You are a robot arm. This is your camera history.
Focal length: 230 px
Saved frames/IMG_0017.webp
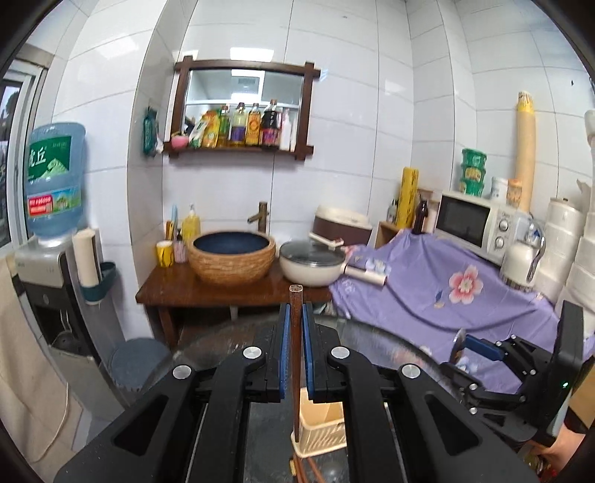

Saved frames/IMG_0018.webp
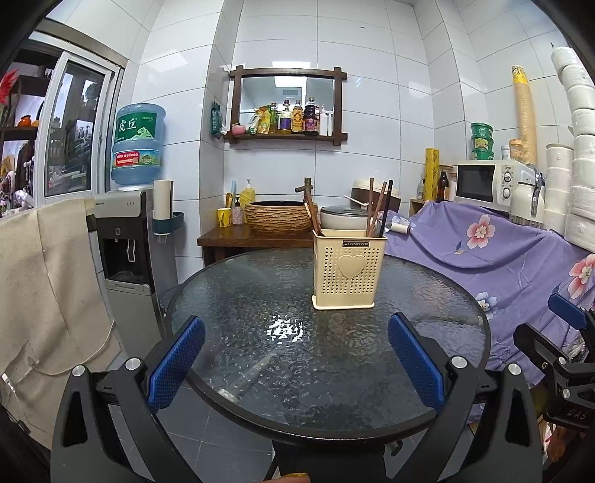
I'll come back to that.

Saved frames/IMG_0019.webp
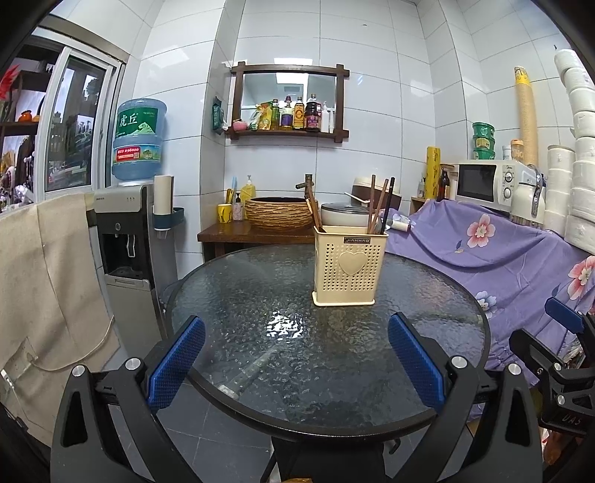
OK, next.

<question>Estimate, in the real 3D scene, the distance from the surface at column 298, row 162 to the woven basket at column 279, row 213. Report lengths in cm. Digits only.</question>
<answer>52.7</answer>
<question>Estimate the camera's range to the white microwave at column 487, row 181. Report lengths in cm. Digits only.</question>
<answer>79.2</answer>
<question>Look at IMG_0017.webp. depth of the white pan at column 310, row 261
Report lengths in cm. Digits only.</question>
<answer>88.3</answer>
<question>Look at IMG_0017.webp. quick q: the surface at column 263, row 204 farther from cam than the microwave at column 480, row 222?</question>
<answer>yep</answer>
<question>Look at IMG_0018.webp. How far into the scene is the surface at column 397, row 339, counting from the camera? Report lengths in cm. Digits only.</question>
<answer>10.1</answer>
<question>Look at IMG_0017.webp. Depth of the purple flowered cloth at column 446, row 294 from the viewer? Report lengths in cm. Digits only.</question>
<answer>79.4</answer>
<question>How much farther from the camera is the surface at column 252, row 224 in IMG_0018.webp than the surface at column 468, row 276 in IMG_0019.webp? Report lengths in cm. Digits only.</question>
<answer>39.8</answer>
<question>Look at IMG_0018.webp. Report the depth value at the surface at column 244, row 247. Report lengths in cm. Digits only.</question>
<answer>109.5</answer>
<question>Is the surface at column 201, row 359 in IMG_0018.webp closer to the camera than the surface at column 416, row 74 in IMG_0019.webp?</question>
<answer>yep</answer>
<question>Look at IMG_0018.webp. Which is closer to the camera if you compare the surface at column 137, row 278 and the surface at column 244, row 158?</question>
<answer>surface at column 137, row 278</answer>
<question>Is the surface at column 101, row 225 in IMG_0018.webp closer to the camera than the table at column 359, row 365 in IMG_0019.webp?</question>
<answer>nope</answer>
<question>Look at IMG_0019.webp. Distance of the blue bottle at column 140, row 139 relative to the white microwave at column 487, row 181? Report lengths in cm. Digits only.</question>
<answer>162.5</answer>
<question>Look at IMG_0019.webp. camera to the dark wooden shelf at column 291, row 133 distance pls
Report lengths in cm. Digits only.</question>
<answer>125.2</answer>
